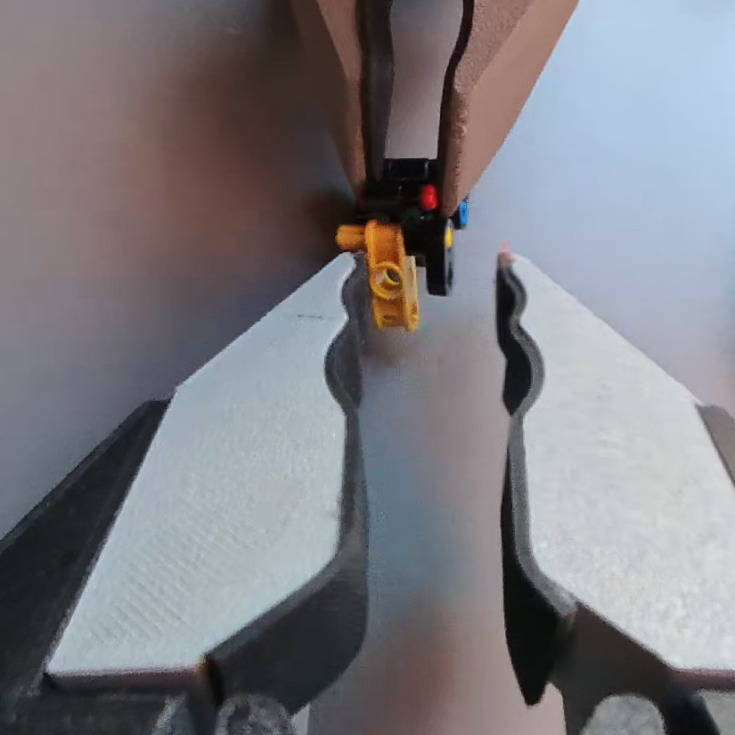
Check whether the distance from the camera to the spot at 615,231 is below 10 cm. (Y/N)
N
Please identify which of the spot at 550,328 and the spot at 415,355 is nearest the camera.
the spot at 550,328
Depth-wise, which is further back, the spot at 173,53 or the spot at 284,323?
the spot at 173,53
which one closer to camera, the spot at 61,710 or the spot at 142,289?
the spot at 61,710
